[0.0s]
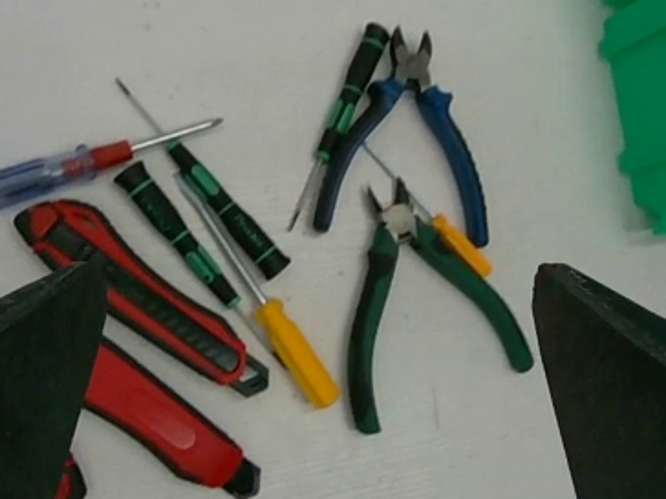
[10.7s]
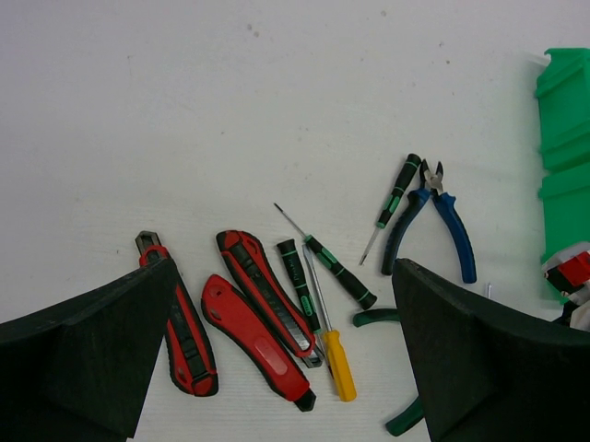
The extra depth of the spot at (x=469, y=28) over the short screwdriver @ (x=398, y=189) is 9.5 cm.
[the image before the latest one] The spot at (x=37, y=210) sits 37.1 cm from the camera.
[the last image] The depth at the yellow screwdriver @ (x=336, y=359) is 34.7 cm.
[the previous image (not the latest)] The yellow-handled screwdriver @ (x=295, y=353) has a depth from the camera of 40.5 cm.
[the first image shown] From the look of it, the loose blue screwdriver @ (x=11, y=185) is 36.8 cm from the camera.
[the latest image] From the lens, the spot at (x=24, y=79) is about 33.5 cm away.
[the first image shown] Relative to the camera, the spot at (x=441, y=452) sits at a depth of 44.3 cm.
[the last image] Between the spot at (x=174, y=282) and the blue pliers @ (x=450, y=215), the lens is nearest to the spot at (x=174, y=282).
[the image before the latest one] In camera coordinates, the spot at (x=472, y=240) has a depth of 45.9 cm.
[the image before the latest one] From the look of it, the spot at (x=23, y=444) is 11.6 cm from the camera.
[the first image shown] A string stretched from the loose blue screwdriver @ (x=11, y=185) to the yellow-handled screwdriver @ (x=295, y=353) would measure 17.5 cm.
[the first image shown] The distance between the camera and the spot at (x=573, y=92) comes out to 51.2 cm.
